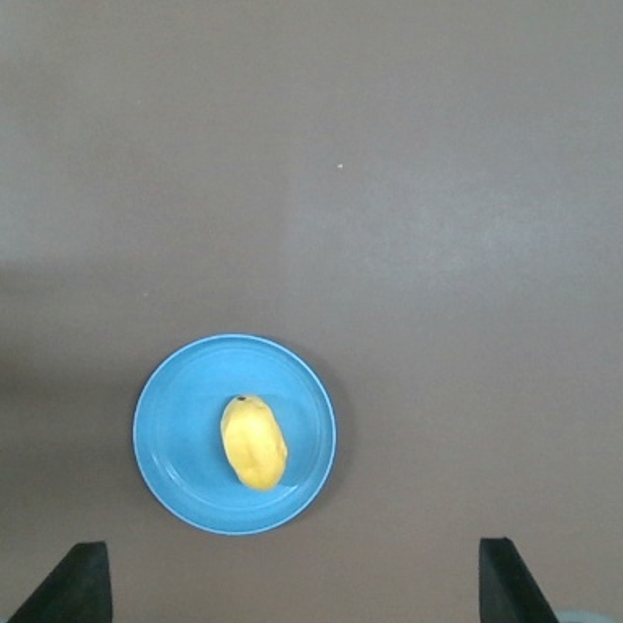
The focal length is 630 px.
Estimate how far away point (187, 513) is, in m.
0.617
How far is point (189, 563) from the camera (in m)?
0.635
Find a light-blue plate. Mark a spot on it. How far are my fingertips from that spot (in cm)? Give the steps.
Where the fingertips would meet: pixel (295, 550), depth ≈ 16.4 cm
Light-blue plate: pixel (179, 450), depth ≈ 62.5 cm
Ahead = object depth - fingertip depth = 62.5 - 16.4 = 46.1 cm
Right of the fingertips ≈ -14.6 cm
Down from the fingertips ≈ 6.8 cm
Distance = √(ahead² + right² + down²) = √(46.1² + (-14.6)² + 6.8²) = 48.8 cm
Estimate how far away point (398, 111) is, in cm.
61.0
